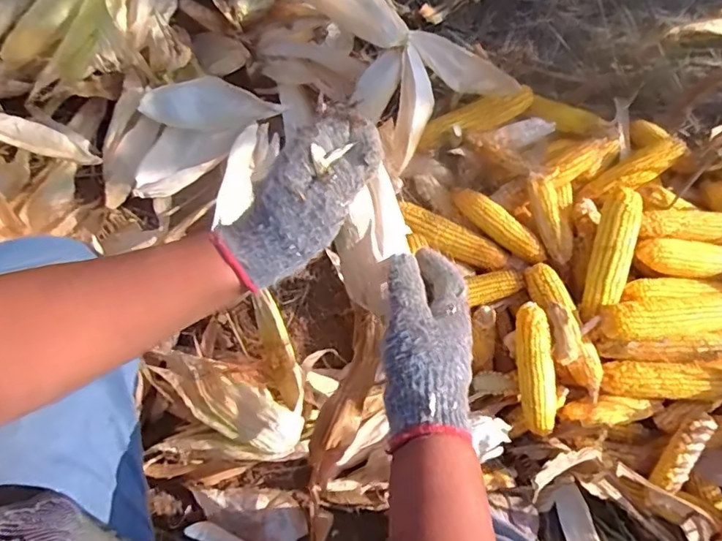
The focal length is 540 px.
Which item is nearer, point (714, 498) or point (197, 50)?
point (714, 498)

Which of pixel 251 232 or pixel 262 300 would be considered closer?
pixel 251 232

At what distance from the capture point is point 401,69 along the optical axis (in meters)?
0.79

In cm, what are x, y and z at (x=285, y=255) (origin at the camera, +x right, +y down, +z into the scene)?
(-5.4, -1.1, 39.2)

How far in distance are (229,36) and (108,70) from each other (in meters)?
0.20

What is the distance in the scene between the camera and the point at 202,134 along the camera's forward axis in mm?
858

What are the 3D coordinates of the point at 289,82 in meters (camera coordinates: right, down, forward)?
(-0.114, -0.300, 0.866)

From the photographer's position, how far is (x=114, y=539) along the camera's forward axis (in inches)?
14.41

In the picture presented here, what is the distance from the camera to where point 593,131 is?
907 millimetres

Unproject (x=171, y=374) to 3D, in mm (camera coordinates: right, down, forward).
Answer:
(-270, 149, 776)

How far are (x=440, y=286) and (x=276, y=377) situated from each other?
40.4 cm

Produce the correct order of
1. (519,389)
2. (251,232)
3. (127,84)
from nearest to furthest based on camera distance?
(251,232)
(519,389)
(127,84)

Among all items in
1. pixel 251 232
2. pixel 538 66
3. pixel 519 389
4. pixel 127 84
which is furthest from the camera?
pixel 538 66

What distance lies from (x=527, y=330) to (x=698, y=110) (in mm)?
590

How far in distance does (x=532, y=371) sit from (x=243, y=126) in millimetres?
570

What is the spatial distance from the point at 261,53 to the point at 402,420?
71.1cm

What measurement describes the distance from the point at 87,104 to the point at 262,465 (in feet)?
2.12

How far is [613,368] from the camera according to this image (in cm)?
80.6

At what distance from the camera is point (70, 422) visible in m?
0.43

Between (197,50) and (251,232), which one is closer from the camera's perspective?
(251,232)

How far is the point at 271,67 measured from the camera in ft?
2.81

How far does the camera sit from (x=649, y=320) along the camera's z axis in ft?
2.49

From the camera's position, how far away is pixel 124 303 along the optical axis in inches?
14.54
